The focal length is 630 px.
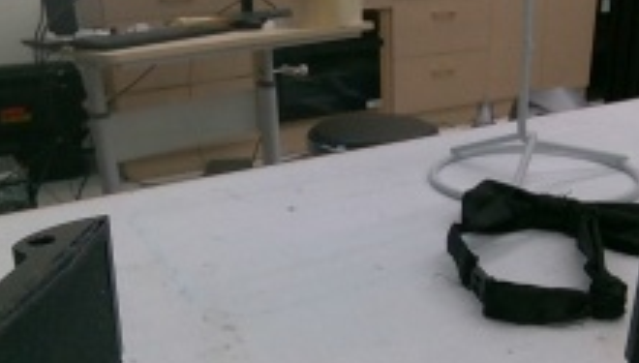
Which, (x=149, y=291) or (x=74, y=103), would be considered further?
(x=74, y=103)

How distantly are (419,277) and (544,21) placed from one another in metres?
3.273

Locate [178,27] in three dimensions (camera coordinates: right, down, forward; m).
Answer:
(-0.366, -0.396, 1.654)

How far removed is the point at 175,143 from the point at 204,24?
463mm

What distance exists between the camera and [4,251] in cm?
35.3

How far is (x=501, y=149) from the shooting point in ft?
1.610

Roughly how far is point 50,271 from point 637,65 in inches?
76.00

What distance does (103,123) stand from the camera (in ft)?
5.864

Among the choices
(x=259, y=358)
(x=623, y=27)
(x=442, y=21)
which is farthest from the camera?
(x=442, y=21)

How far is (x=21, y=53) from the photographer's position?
2.868 m

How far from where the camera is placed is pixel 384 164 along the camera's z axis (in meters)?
0.476

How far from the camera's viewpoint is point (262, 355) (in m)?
0.240

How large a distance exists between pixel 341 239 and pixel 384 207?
0.053 m

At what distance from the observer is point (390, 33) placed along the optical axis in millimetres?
2932

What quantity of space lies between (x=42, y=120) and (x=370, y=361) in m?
2.668

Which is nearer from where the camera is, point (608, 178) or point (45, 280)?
point (45, 280)

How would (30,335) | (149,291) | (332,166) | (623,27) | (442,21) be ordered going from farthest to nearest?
(442,21) → (623,27) → (332,166) → (149,291) → (30,335)

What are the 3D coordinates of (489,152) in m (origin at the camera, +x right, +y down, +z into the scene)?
(0.130, -0.022, 0.490)

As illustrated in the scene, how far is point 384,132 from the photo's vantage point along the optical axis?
4.961 ft

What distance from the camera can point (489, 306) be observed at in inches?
10.00

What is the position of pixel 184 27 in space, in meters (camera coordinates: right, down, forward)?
(-0.350, -0.396, 1.652)

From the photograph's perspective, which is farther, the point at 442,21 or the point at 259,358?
the point at 442,21

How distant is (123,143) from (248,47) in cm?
57.4
